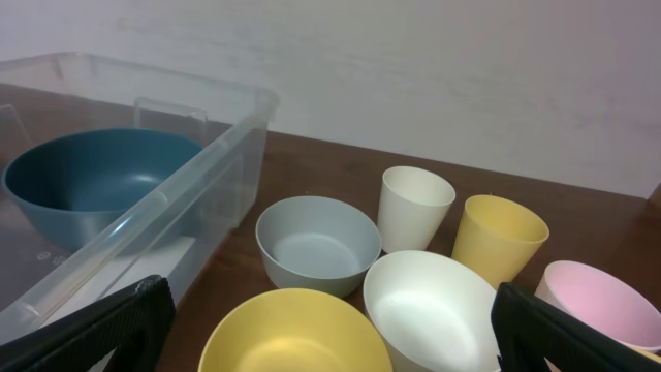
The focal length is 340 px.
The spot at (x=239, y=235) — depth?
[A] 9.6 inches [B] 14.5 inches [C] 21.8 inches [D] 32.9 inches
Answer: B
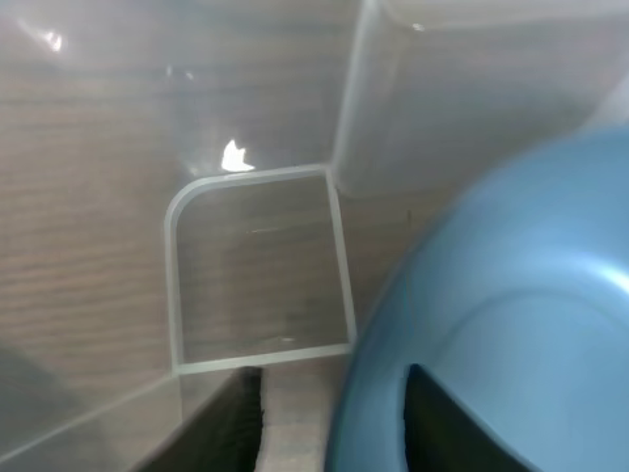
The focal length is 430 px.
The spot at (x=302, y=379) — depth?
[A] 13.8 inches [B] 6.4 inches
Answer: B
